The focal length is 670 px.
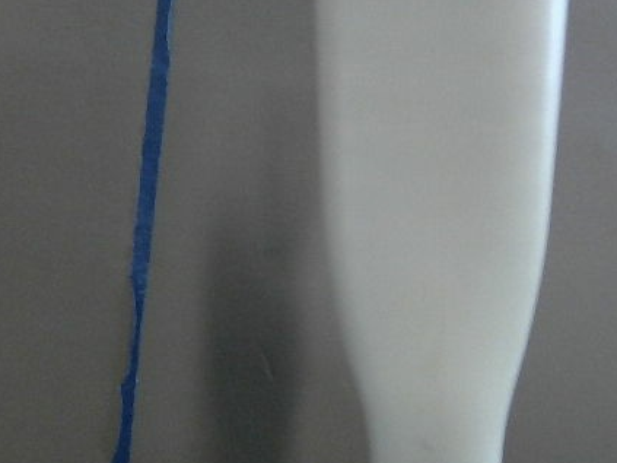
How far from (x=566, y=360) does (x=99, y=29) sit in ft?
1.05

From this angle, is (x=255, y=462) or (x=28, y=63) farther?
(x=255, y=462)

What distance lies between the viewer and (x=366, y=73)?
15.0 cm

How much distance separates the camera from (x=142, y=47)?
1.195 ft

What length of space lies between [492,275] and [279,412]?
274 millimetres

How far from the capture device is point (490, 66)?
5.70 inches

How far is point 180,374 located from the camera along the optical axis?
15.48 inches

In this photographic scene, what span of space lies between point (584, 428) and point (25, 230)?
34.3 centimetres

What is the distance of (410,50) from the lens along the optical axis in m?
0.14

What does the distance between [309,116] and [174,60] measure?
77mm

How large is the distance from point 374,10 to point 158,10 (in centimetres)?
24.2

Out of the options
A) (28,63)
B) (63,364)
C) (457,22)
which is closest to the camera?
(457,22)

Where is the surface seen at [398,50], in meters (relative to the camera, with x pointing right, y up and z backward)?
(0.020, 0.039, -0.146)

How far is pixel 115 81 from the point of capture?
36.7cm

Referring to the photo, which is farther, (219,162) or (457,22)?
(219,162)

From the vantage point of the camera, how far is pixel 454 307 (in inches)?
5.74

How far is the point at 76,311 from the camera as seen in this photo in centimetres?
38.7

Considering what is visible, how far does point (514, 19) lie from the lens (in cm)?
14.7

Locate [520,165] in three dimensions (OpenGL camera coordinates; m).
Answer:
(0.048, 0.015, -0.149)

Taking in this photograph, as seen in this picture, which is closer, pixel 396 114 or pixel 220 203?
pixel 396 114

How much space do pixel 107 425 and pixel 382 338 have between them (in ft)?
0.96

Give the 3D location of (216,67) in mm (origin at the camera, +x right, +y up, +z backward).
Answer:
(-49, 87, -366)

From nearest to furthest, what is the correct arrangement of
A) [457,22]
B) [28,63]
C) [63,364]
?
[457,22], [28,63], [63,364]
